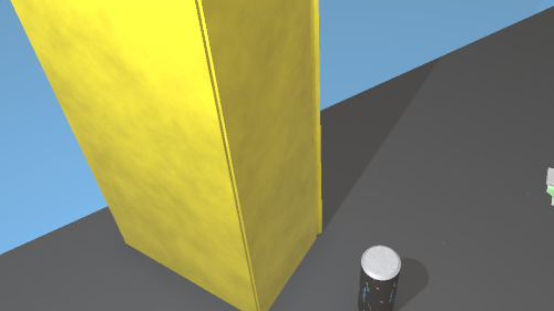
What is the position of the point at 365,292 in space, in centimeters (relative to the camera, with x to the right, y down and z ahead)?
(12.3, 19.1, 79.5)

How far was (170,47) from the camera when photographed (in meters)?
0.502

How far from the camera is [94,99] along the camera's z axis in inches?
25.93

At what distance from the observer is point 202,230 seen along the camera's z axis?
0.748 metres

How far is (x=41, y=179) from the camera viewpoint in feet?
6.943

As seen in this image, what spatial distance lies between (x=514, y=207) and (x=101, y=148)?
2.229 feet

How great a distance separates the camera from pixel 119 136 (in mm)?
692

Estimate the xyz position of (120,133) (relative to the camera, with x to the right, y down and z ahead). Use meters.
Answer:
(-0.188, -0.027, 0.684)

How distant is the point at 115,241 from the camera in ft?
3.193

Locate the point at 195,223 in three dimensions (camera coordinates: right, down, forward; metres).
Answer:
(-0.105, 0.088, 0.742)

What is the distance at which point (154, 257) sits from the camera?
0.935 metres

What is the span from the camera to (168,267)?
929mm

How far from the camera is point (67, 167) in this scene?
214.8 cm
